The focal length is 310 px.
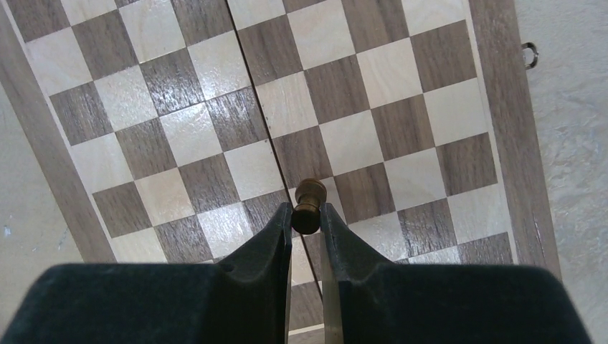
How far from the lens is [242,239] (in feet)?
0.628

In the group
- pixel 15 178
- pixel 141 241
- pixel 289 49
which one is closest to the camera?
pixel 289 49

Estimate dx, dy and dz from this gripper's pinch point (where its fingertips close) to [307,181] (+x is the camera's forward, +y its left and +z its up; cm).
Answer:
(1.3, -0.1, 1.3)

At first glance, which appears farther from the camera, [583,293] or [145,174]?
[583,293]

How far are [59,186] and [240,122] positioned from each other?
0.124 metres

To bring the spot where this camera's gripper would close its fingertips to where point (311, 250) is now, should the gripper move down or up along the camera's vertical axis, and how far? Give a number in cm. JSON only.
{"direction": "down", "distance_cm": 3.0}

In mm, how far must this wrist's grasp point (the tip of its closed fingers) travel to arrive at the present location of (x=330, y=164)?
40

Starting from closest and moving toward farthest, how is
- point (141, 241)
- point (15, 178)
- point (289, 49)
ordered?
point (289, 49) → point (141, 241) → point (15, 178)

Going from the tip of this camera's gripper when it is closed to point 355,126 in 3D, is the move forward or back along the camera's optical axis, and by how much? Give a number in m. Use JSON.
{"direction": "forward", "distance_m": 0.025}

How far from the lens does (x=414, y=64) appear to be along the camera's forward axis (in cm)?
16.7

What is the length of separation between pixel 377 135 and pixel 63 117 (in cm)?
18.5

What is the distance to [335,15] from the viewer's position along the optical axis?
164 mm

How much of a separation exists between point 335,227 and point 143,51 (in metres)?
0.149

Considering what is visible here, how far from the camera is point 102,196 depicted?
0.628ft

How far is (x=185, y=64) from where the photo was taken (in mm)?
173

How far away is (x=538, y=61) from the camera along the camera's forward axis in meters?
0.186

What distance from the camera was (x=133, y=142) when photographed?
0.601 feet

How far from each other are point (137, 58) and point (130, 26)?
0.056ft

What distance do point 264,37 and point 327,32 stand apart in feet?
0.111

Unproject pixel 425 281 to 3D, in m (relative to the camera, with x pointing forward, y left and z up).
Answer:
(0.033, -0.012, -0.011)

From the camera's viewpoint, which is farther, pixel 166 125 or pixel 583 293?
pixel 583 293

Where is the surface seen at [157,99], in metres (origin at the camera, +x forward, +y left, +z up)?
(0.177, 0.087, 0.044)

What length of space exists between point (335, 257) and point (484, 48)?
0.149 metres

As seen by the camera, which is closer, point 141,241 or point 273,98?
point 273,98

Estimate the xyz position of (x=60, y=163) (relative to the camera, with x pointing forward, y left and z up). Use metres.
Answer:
(0.189, 0.153, 0.008)

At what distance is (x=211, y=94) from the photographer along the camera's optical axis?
0.574 feet

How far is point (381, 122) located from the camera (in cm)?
17.4
